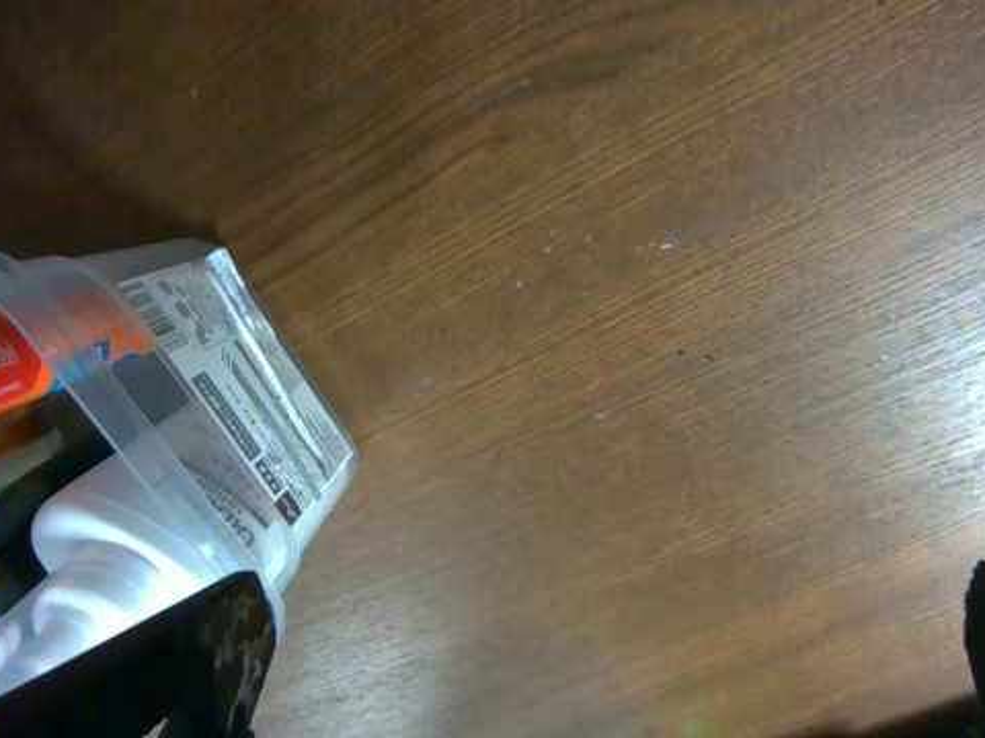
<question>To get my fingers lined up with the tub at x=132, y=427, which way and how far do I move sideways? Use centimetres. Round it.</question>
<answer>Left: 12 centimetres.</answer>
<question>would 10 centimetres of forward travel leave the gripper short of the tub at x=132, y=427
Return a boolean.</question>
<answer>False</answer>
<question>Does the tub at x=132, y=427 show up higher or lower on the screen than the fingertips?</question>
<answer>Higher.</answer>
